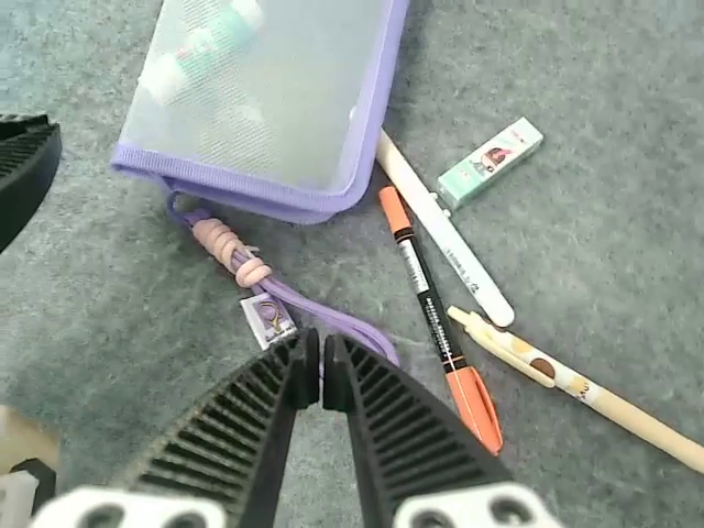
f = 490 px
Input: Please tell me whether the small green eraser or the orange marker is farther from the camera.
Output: small green eraser
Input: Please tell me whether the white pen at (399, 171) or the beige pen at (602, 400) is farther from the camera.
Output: white pen
